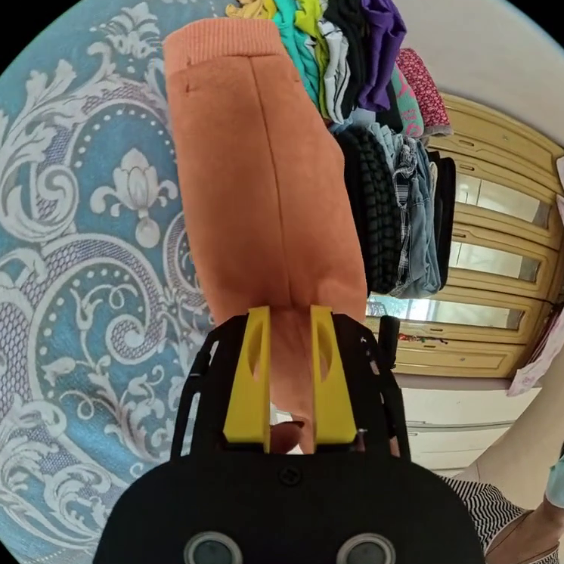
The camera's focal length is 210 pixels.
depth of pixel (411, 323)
The camera is 1.479 meters from pixel (411, 323).

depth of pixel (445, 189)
The camera is 0.488 meters from pixel (445, 189).

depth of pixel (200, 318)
The camera is 0.214 meters from pixel (200, 318).

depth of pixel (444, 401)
The camera is 1.504 meters from pixel (444, 401).

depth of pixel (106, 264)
The camera is 0.115 meters from pixel (106, 264).

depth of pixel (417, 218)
The camera is 0.477 meters from pixel (417, 218).

